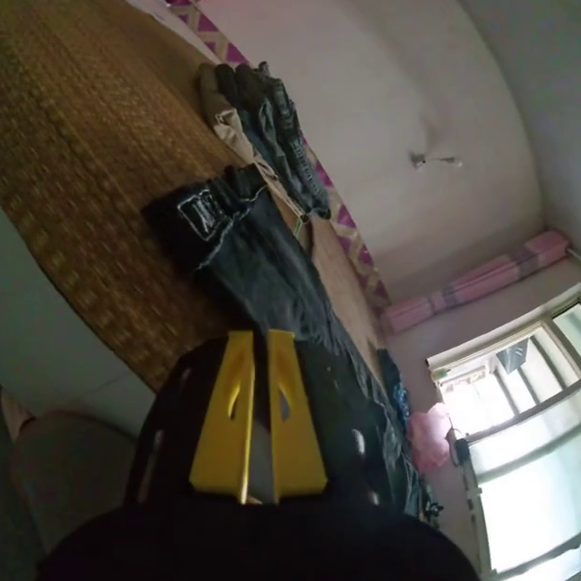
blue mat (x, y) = no blue mat visible
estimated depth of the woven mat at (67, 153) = 0.14 m
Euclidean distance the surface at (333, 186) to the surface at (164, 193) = 2.40 m
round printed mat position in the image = no round printed mat in this image
